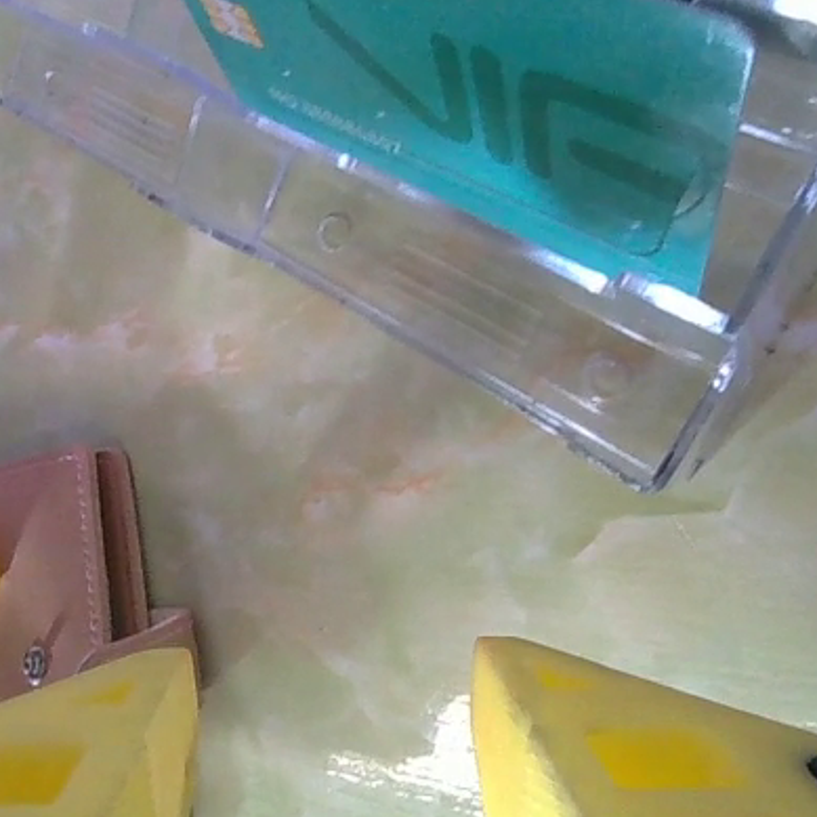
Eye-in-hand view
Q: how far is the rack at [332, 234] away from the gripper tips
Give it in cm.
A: 10.0 cm
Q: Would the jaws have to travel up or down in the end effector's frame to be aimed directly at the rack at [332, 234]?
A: up
